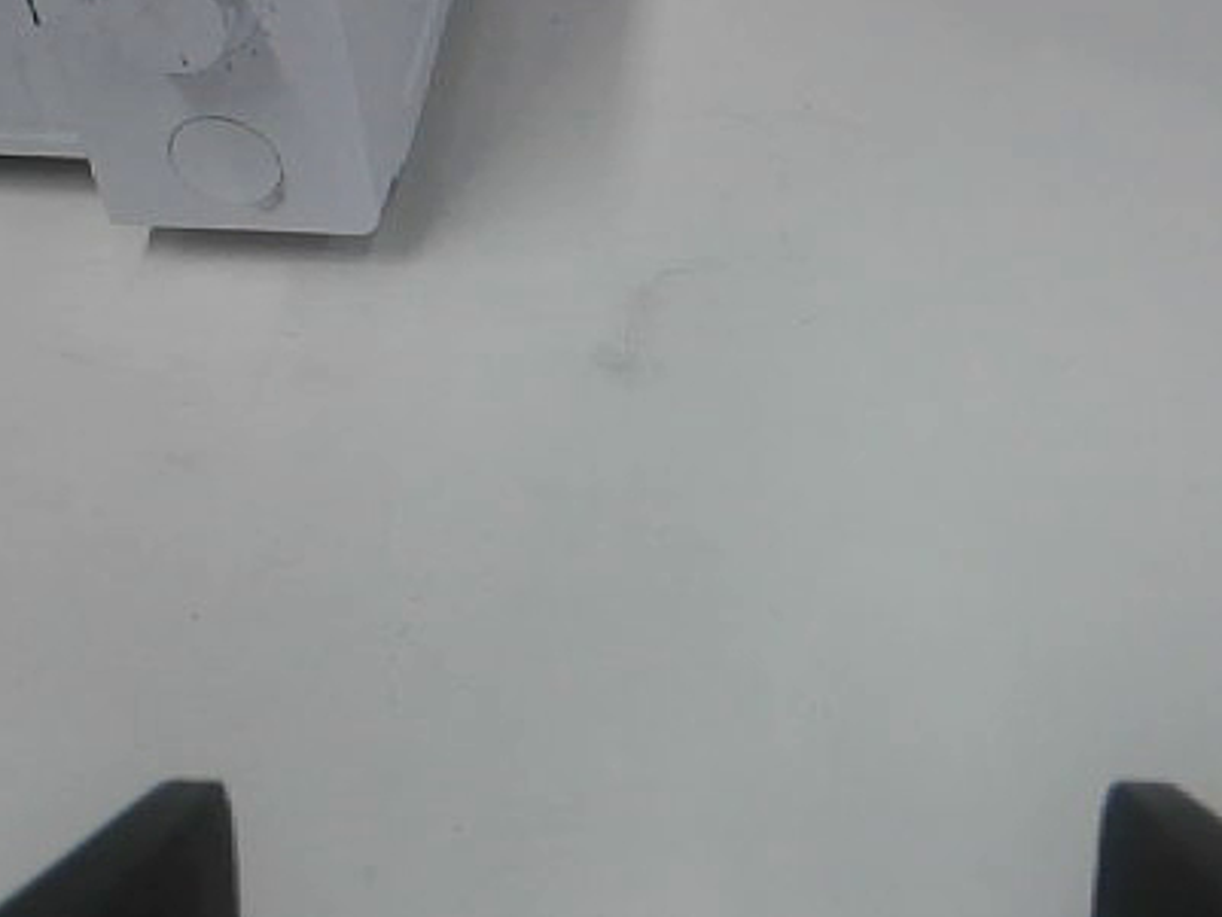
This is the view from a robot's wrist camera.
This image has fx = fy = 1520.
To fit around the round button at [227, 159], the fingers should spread 3.5 centimeters.
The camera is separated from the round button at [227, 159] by 49.9 centimeters.
